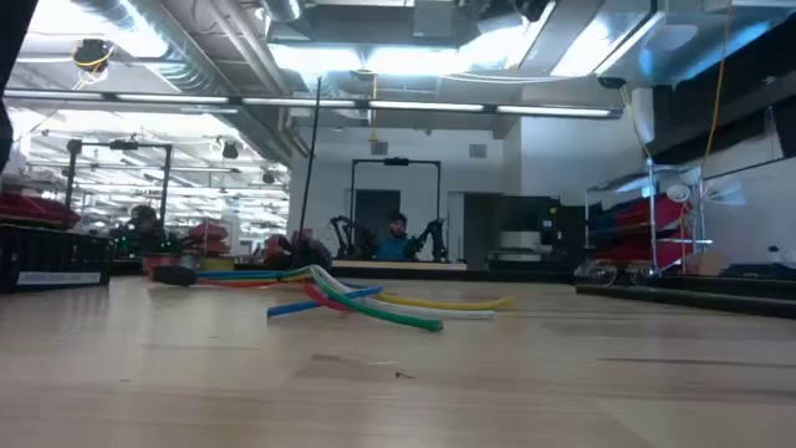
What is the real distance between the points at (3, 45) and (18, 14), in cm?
3.3
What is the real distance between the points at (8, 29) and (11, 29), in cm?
0.3
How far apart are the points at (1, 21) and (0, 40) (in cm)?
1.7
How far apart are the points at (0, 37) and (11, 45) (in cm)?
1.0
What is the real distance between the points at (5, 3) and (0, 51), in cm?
4.4
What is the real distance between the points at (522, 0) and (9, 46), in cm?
61.8
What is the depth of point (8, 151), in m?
0.399
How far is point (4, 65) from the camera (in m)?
0.388
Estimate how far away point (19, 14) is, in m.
0.388
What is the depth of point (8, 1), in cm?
37.7
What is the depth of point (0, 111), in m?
0.393
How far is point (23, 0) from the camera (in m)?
0.388
